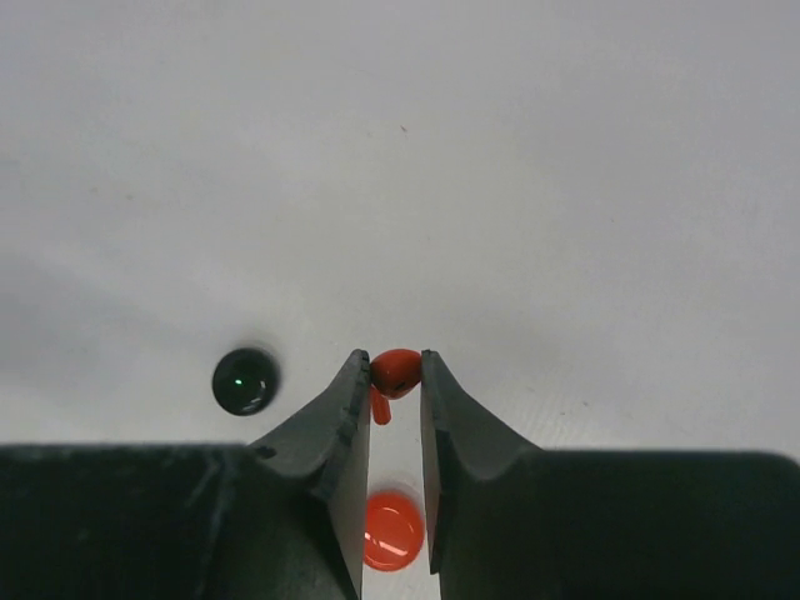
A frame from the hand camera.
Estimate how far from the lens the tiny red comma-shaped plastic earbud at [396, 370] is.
about 13.9 centimetres
